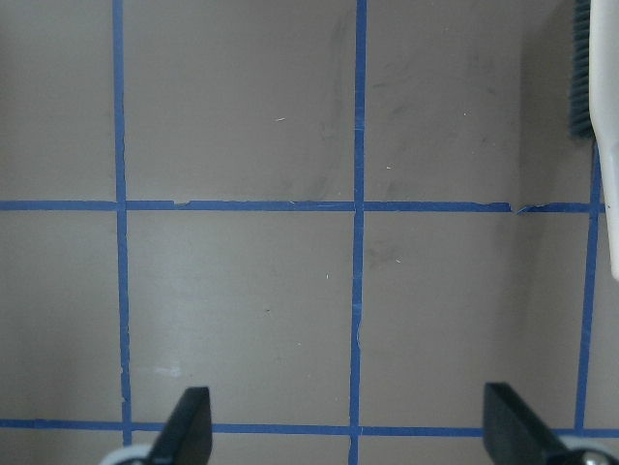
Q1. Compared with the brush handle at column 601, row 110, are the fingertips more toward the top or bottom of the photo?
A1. The fingertips are closer to the bottom edge than the brush handle at column 601, row 110.

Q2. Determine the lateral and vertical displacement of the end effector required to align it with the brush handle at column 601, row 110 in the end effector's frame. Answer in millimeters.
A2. The gripper should go 239 millimeters right and 141 millimeters up.

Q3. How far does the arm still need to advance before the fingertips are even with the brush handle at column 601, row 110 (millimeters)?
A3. Still 249 millimeters.

